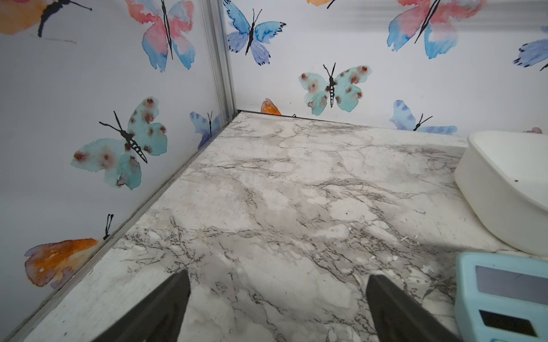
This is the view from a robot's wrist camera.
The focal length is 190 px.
### How far away from the fingertips is the light blue calculator located at (501, 303) in centimetres? Roughly is fine. Number only.
19

